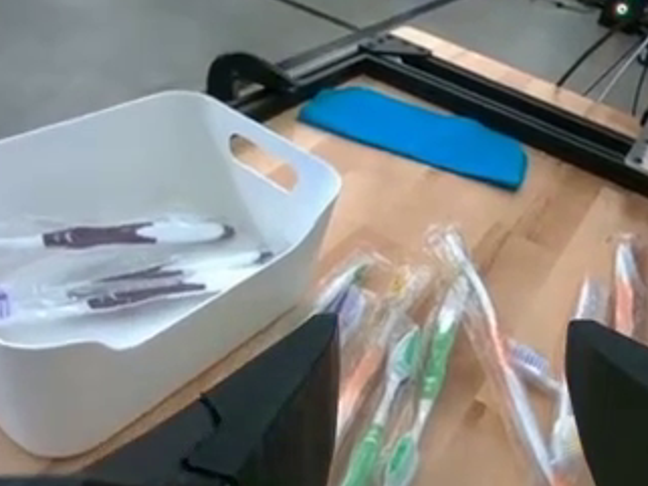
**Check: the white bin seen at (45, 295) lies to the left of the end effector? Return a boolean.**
true

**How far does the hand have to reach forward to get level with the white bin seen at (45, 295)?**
20.3 centimeters

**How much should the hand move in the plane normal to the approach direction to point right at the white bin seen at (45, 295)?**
18.9 centimeters to the left; 8.9 centimeters down

